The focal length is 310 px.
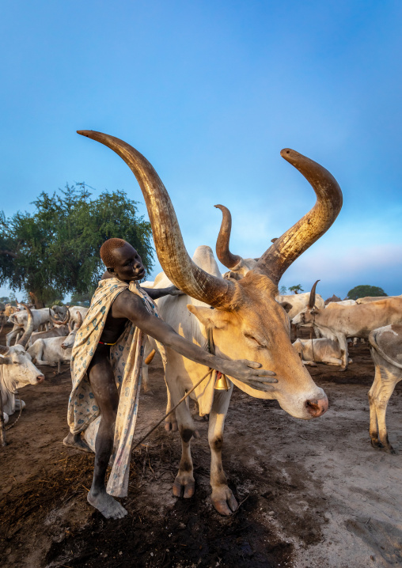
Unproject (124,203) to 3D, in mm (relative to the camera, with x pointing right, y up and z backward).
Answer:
(-4852, 5103, -19719)

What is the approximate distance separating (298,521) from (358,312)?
20.4 ft

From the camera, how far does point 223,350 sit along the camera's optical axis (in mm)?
2305

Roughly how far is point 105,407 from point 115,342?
20.7 inches

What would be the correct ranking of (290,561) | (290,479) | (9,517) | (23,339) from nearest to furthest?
(290,561) → (9,517) → (290,479) → (23,339)

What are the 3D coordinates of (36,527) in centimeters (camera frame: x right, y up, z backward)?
(-130, -192, -244)

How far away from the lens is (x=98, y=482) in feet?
8.15

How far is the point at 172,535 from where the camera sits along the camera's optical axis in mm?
2340

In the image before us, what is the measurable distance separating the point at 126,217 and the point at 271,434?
1718 centimetres

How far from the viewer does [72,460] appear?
3.46m

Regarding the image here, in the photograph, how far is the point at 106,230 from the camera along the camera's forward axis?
18.1 meters

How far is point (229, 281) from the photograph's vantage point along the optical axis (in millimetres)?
2217

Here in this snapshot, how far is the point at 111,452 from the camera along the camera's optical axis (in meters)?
2.46

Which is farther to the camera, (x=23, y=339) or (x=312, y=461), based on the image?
(x=23, y=339)

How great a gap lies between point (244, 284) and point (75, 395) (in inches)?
68.9

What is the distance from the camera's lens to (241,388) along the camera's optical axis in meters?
2.29

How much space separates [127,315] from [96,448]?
1118 millimetres

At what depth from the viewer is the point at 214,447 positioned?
2791 millimetres

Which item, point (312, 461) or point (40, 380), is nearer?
point (312, 461)

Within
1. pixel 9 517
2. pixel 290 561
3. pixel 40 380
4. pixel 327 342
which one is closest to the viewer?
pixel 290 561

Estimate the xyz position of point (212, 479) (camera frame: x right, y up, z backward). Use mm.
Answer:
(101, -1729, -2740)

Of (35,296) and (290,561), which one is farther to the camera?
(35,296)

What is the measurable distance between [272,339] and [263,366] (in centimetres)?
19
